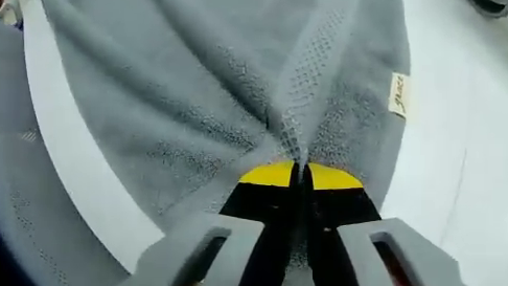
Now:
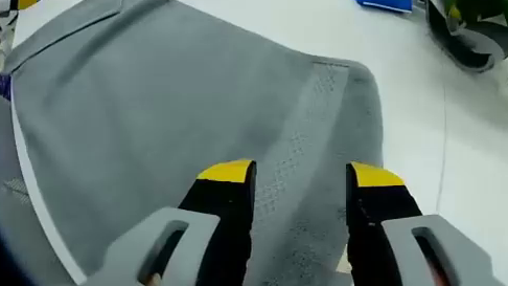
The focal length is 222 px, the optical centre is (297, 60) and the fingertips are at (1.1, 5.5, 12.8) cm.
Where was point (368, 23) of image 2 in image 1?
out of view
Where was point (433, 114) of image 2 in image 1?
[453, 34]
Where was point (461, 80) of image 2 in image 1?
[479, 21]
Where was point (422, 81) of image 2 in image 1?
[445, 11]
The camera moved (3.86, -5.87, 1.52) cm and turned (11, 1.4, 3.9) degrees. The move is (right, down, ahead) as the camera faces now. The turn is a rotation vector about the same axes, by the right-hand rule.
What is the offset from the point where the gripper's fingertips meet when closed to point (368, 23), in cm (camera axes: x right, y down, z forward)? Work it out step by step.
Same point in image 1: out of view, so can't triangulate
Estimated depth ≈ 32.4 cm
Right of the camera ≈ 10.9 cm
Down from the camera ≈ -5.6 cm
Offset = (right, down, depth) - fingertips = (10.9, -5.6, 32.4) - (1.1, 5.5, 12.8) = (9.8, -11.1, 19.6) cm
Is that point where the fingertips would close? no
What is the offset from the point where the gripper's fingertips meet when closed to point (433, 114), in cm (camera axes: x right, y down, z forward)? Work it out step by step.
Same point in image 1: (453, 34)
Lens distortion: too large to triangulate
Estimated depth ≈ 20.8 cm
Right of the camera ≈ 15.1 cm
Down from the camera ≈ 6.0 cm
Offset = (right, down, depth) - fingertips = (15.1, 6.0, 20.8) - (1.1, 5.5, 12.8) = (14.0, 0.5, 8.0) cm
Is that point where the fingertips would close? no
